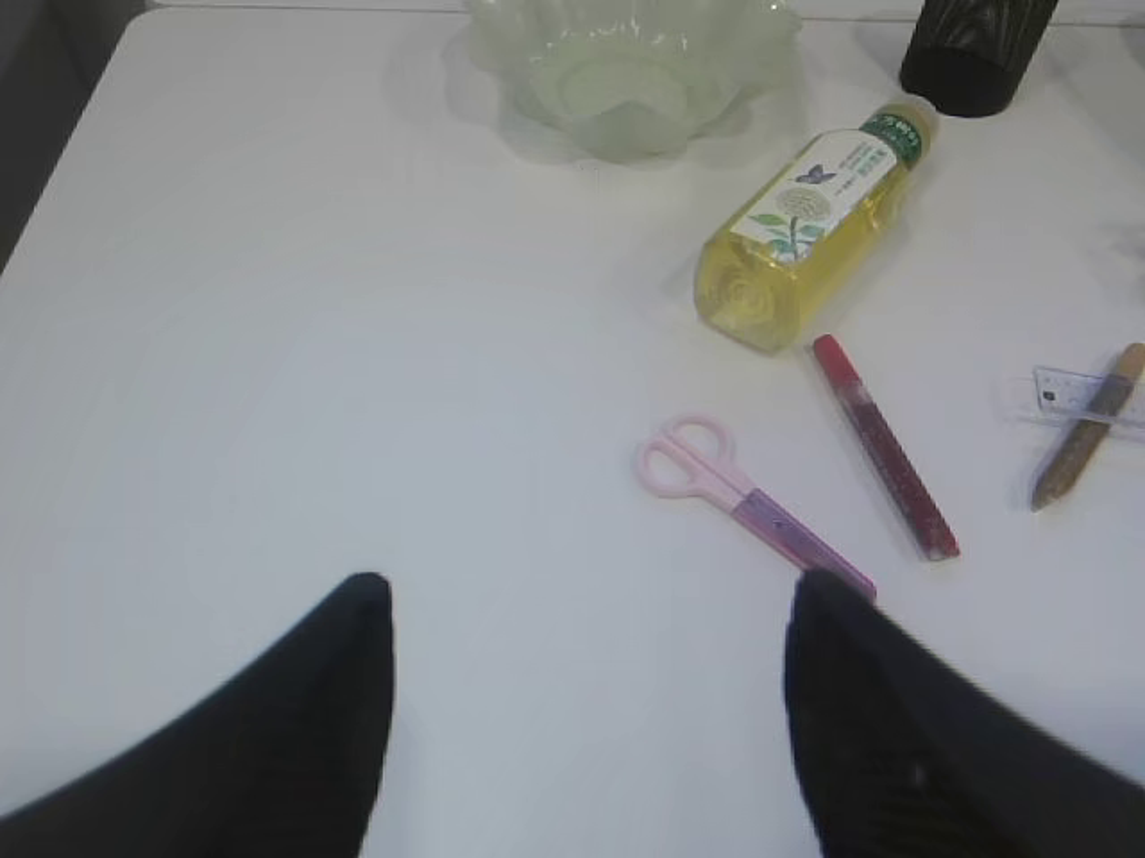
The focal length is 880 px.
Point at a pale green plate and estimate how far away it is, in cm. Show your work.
Pixel: (628, 72)
Edge pixels: (501, 81), (779, 81)
Size in the image = 779 − 501 = 278 px
Physical size ≈ 18.6 cm
Distance from the camera = focal length × physical size / size in the image = 880 × 18.6 / 278 = 58.9 cm
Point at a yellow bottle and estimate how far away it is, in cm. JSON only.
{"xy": [805, 213], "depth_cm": 44.4}
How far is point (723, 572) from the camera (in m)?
0.39
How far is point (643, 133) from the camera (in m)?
0.54
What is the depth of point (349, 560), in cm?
38.4
